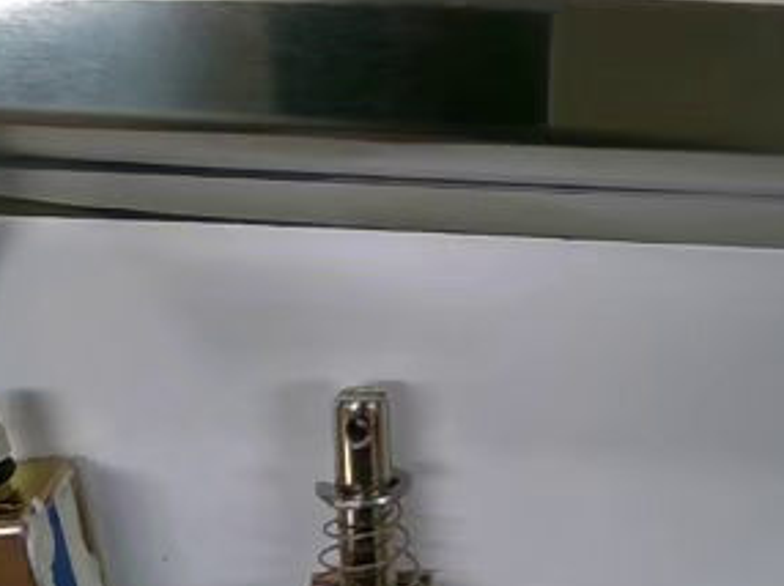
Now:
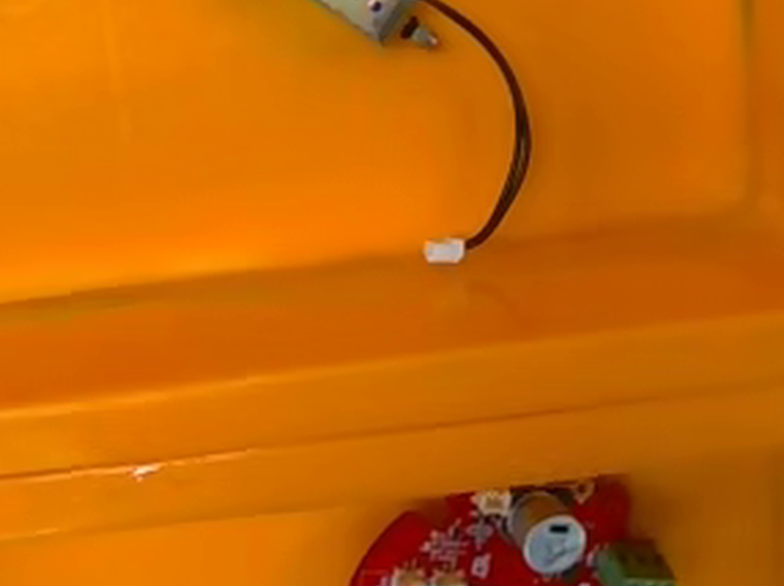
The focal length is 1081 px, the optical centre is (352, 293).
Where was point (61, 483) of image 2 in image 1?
out of view
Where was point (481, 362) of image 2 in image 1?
out of view
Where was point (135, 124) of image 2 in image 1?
out of view
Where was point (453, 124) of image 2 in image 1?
out of view
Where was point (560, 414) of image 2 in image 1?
out of view
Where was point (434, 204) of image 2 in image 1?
out of view
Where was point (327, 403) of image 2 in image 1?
out of view
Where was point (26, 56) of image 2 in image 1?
out of view
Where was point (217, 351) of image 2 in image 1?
out of view
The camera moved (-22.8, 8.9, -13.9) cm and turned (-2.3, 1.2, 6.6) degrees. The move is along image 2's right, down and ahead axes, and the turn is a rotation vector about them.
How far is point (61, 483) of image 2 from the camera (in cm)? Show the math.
Same point in image 1: out of view, so can't triangulate
Depth: about 21.7 cm
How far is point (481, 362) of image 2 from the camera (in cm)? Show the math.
Same point in image 1: out of view, so can't triangulate
Depth: about 21.2 cm
